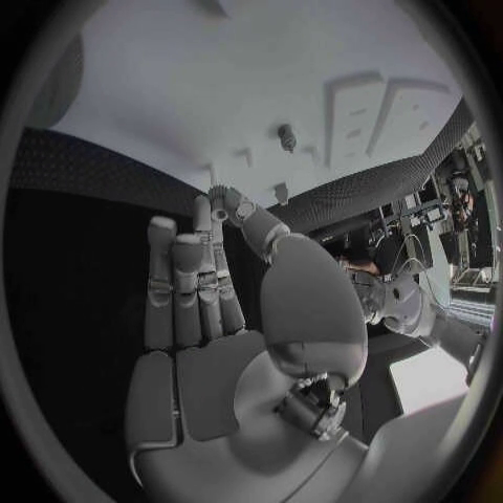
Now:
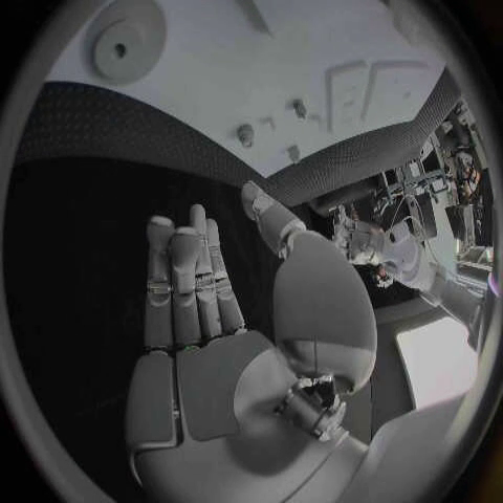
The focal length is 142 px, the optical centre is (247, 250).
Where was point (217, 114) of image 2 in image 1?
[171, 147]
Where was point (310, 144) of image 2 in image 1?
[301, 182]
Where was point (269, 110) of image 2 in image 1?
[244, 139]
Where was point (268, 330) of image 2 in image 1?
hidden
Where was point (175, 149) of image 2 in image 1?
[130, 187]
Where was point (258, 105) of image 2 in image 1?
[226, 132]
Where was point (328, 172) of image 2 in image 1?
[323, 208]
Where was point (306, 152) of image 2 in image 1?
[296, 191]
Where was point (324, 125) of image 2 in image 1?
[320, 159]
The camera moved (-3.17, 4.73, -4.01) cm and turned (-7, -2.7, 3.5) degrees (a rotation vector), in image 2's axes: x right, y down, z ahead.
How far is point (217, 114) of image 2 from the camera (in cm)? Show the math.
Same point in image 1: (171, 147)
Lens distortion: too large to triangulate
Depth by eye ≈ 13.4 cm
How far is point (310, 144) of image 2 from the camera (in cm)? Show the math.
Same point in image 1: (301, 182)
Lens distortion: too large to triangulate
Depth by eye ≈ 23.3 cm
